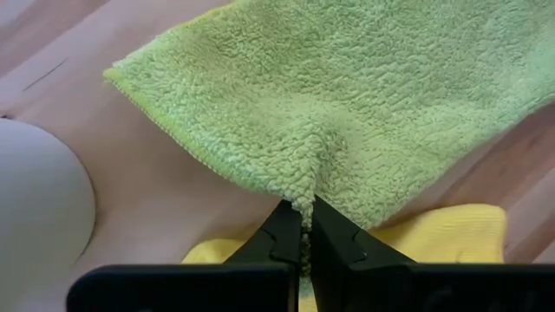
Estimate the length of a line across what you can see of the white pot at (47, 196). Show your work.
Physical size ≈ 8.3 cm
Opposite edges: (47, 133), (47, 285)
Apparent size = 285 - 133 = 152 px
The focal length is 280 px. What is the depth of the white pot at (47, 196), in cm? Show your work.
Depth = focal length · physical size / apparent size = 280 · 8.3 / 152 = 15.3 cm
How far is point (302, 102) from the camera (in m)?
0.144
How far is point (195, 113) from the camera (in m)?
0.117
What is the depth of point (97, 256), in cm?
15.7
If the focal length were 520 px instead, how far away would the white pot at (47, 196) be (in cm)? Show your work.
Depth = focal length · physical size / apparent size = 520 · 8.3 / 152 = 28.4 cm
